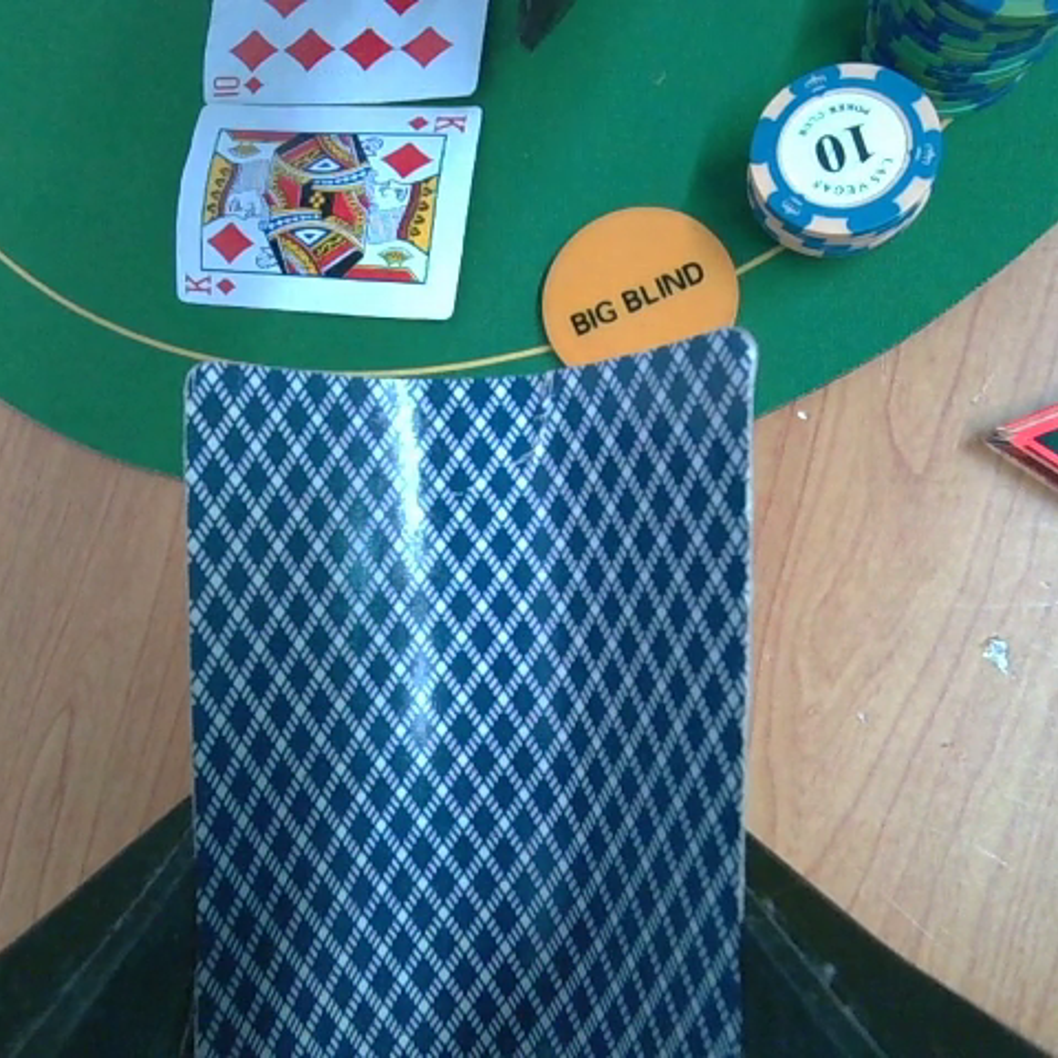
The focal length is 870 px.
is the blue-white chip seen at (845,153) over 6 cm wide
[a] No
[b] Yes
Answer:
[a] No
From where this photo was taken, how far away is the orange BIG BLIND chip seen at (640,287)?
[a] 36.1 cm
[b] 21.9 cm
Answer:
[b] 21.9 cm
